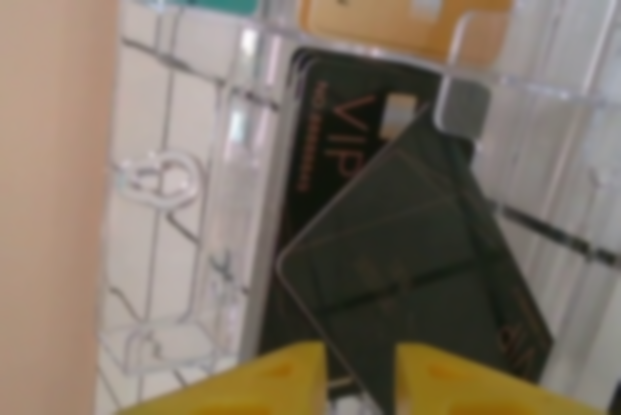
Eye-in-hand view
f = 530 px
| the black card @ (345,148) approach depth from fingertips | 1.7 in |
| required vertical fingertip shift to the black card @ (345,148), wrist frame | 0.9 in up |
